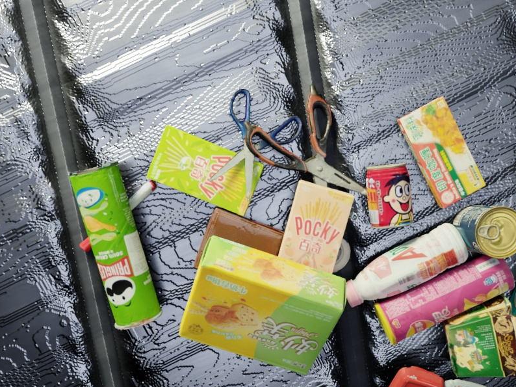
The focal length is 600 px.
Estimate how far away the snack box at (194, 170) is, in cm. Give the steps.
Edges: (150, 164), (249, 203)
Physical size parallel to the image plane: about 16.0 cm
Size in pixels = sqrt((249 - 150)^2 + (203 - 164)^2) = 106 px
Depth = focal length * physical size / size in pixels = 600 * 16.0 / 106 = 90.6 cm
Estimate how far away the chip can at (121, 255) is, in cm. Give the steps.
Edges: (89, 169), (135, 327)
Physical size parallel to the image plane: about 23.8 cm
Size in pixels = sqrt((135 - 89)^2 + (327 - 169)^2) = 165 px
Depth = focal length * physical size / size in pixels = 600 * 23.8 / 165 = 86.5 cm
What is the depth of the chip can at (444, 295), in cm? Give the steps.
Edges: (381, 325), (507, 265)
Physical size parallel to the image plane: about 21.8 cm
Size in pixels = sqrt((507 - 381)^2 + (325 - 265)^2) = 140 px
Depth = focal length * physical size / size in pixels = 600 * 21.8 / 140 = 93.4 cm
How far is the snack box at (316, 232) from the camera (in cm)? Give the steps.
Edges: (331, 188), (309, 267)
Physical size parallel to the image plane: about 12.2 cm
Size in pixels = sqrt((331 - 309)^2 + (267 - 188)^2) = 82 px
Depth = focal length * physical size / size in pixels = 600 * 12.2 / 82 = 89.3 cm
